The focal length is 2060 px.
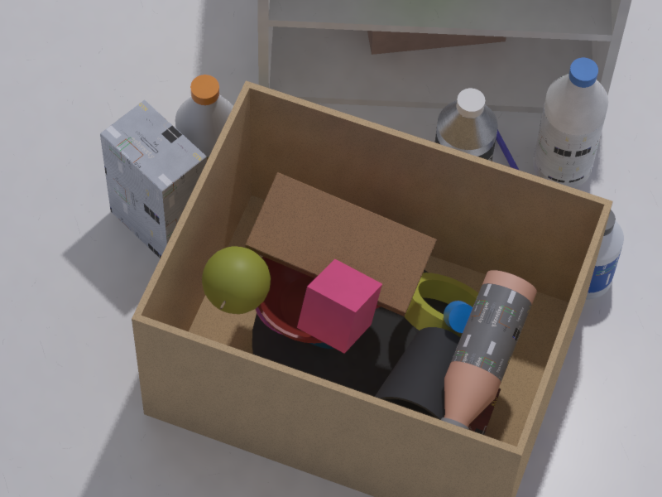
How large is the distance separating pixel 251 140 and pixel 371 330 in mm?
245

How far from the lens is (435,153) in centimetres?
211.9

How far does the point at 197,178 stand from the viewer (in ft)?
7.17

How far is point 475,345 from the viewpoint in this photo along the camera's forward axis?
2.06 metres

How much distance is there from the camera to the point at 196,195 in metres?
2.08

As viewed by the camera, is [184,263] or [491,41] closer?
[184,263]

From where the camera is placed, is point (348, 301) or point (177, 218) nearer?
point (348, 301)

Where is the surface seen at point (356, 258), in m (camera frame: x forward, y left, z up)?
(2.085, -0.026, -0.010)

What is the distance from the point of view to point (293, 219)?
209.1cm

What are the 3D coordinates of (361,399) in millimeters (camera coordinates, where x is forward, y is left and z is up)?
(1971, -29, -144)

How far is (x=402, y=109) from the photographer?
239.8cm

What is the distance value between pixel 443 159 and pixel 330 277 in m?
0.18

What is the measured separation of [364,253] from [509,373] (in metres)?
0.25

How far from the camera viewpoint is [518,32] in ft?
7.43

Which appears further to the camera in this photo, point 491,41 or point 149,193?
point 491,41

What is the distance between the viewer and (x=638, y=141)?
238.4cm

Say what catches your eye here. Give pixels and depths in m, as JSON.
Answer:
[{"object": "cylinder", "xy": [457, 315], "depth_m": 2.123}, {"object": "box", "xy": [149, 173], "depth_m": 2.155}]

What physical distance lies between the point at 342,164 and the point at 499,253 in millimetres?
200
